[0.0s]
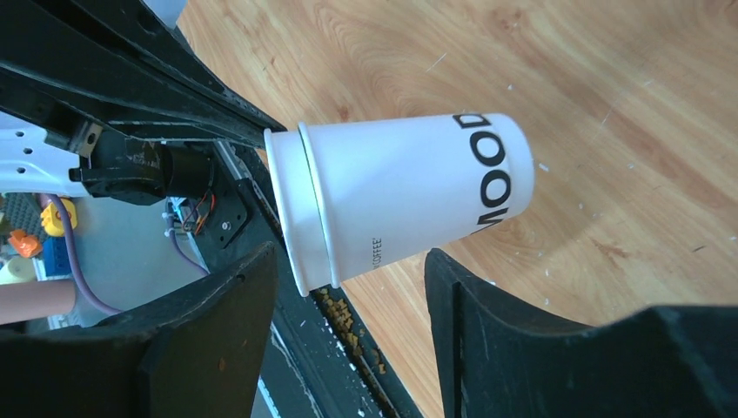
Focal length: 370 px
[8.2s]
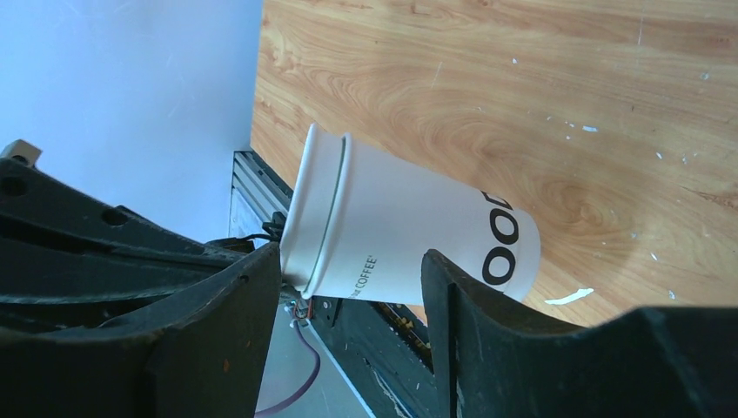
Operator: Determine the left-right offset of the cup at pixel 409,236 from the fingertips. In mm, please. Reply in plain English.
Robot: 26 millimetres to the right, approximately.
